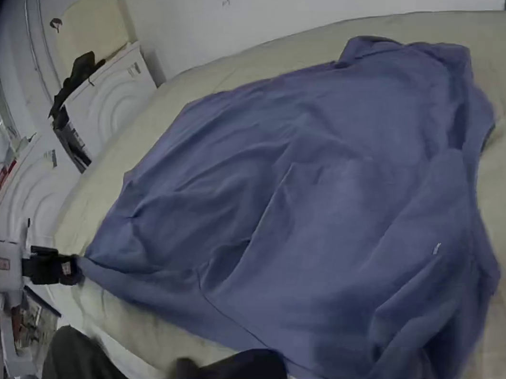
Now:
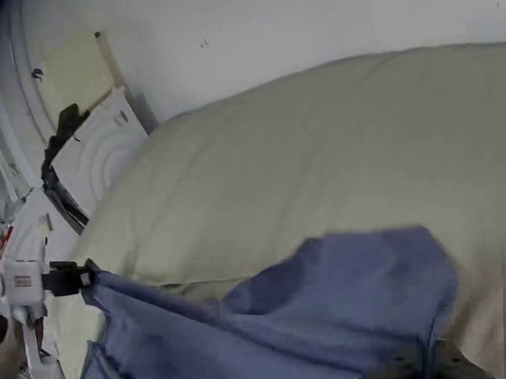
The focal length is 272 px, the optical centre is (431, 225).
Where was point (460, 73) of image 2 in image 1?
[461, 23]
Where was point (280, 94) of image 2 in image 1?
[301, 40]
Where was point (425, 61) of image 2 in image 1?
[431, 18]
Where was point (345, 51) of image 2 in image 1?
[357, 14]
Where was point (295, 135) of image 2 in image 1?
[326, 53]
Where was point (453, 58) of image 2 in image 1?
[454, 16]
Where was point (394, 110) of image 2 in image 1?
[410, 37]
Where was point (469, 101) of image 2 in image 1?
[469, 34]
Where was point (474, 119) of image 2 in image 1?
[473, 41]
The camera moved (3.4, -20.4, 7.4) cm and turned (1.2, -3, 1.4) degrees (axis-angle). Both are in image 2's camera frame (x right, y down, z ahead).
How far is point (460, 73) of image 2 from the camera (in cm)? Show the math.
In image 1: (461, 23)
Lens distortion: too large to triangulate
Depth: about 53.5 cm
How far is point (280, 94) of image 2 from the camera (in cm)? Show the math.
In image 1: (301, 40)
Lens distortion: too large to triangulate
Depth: about 64.7 cm
